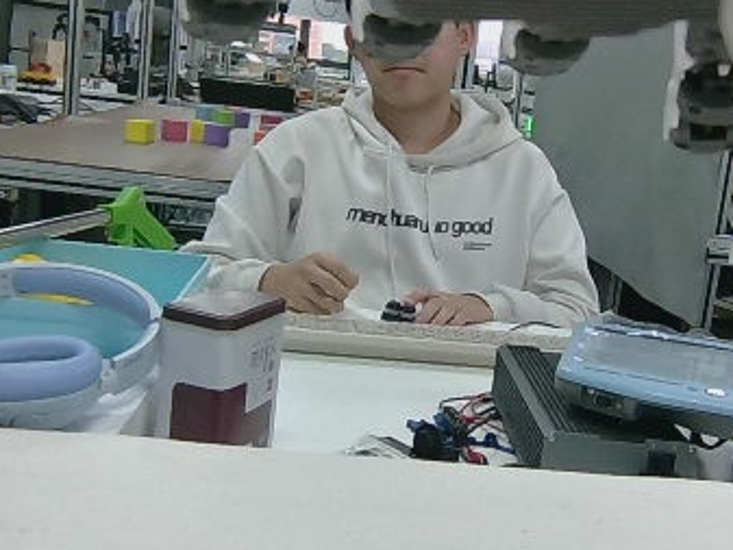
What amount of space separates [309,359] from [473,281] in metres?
0.48

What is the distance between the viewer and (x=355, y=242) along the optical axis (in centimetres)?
149.1

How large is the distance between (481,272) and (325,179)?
27.4 cm

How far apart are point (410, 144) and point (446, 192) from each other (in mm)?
94

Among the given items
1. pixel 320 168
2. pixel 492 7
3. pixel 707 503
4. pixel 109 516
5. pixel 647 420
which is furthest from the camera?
pixel 320 168

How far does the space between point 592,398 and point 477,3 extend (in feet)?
2.33

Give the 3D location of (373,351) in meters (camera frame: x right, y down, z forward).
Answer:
(0.008, 0.083, 1.100)

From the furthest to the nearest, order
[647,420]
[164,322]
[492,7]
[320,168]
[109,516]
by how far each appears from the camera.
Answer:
[320,168], [647,420], [164,322], [109,516], [492,7]

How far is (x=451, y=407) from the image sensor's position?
952 mm

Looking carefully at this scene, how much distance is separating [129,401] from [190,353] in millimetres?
51

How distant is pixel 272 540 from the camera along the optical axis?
1.659ft

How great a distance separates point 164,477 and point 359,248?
942 mm

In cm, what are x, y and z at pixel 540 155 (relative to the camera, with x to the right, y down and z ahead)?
(27.8, -19.1, 158.5)

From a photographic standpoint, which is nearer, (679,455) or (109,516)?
(109,516)

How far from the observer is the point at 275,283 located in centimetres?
129.9

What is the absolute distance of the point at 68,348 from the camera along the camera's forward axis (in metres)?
0.67

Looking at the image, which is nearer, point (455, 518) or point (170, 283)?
point (455, 518)

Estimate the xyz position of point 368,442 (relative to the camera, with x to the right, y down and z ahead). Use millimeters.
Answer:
(2, 133, 802)

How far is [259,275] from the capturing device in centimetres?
135.6

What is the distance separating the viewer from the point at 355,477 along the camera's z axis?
587 millimetres

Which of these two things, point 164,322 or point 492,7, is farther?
point 164,322

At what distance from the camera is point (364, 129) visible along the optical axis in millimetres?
1540

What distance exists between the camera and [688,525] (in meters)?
0.56
